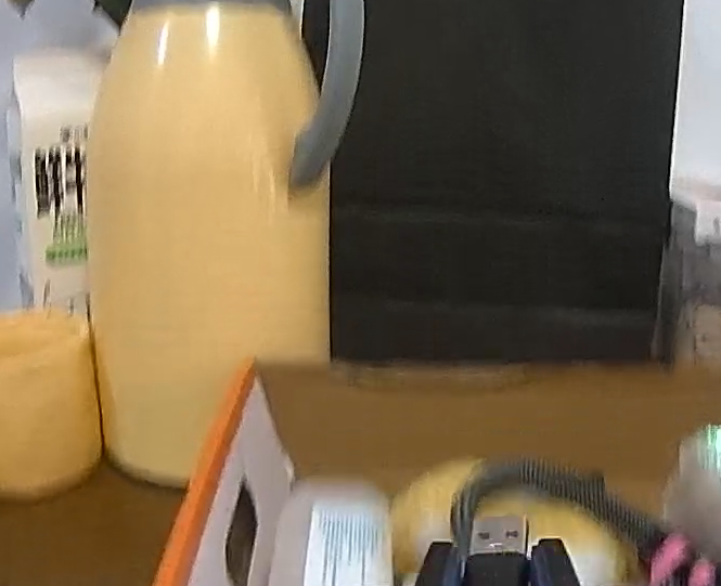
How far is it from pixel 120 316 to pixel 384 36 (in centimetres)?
25.0

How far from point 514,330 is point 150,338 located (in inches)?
9.95

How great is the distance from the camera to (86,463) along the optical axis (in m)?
0.435

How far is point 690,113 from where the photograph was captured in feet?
1.998

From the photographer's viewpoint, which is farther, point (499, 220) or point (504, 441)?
point (499, 220)

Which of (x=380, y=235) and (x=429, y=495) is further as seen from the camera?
(x=380, y=235)

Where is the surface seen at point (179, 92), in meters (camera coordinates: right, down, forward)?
(-0.092, -0.099, 0.388)

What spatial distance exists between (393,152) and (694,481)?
330 mm

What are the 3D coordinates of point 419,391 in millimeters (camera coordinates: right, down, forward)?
(30, 50, 411)

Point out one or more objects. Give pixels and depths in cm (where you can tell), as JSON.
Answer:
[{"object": "yellow mug", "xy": [4, 407], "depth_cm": 39.8}, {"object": "short black USB cable", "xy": [494, 567]}, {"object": "black paper bag", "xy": [503, 147], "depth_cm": 52.4}, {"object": "white rectangular pack", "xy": [343, 550], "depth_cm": 25.3}, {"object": "red-and-orange cardboard box", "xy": [221, 478], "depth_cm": 30.4}]

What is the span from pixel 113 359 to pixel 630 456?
288 millimetres

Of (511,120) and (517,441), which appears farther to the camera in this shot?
(511,120)

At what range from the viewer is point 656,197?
0.512m

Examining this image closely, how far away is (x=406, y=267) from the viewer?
21.49 inches

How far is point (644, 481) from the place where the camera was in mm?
424

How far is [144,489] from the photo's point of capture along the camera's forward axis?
1.391 ft

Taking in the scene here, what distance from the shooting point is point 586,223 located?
20.69 inches

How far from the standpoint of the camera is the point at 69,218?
0.488 metres
